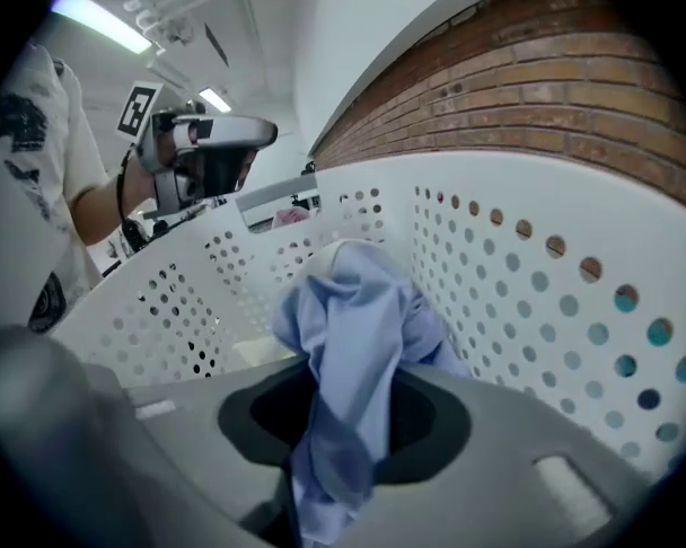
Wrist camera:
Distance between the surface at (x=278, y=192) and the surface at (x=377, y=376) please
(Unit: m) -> 0.163 m.
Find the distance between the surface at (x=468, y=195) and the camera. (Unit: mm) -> 81 mm.
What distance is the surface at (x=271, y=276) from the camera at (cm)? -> 18.0 cm.
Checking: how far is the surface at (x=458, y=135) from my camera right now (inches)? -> 16.9 in.
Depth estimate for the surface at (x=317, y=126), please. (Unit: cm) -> 168.2 cm.
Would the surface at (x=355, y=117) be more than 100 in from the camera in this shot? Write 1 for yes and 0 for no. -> 0
